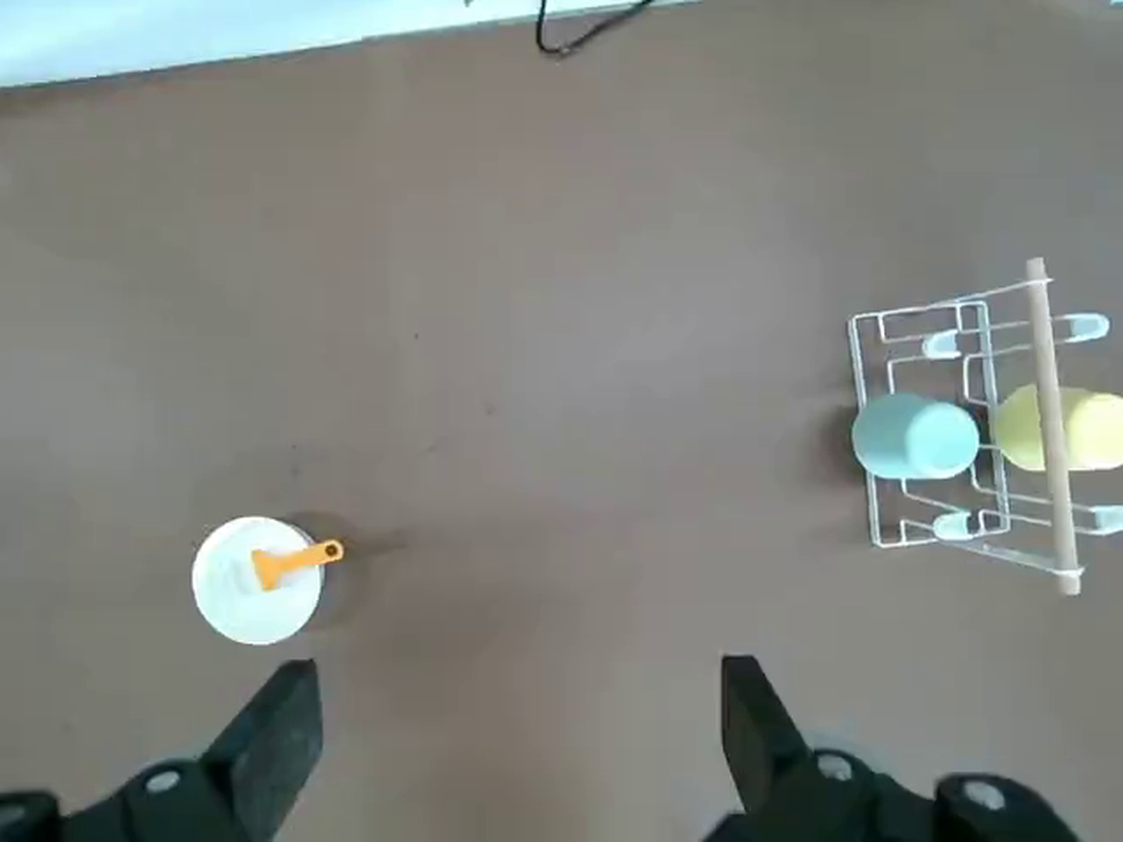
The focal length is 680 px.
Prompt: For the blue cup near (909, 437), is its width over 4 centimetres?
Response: yes

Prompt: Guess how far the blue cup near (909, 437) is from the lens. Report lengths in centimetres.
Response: about 52.5 centimetres

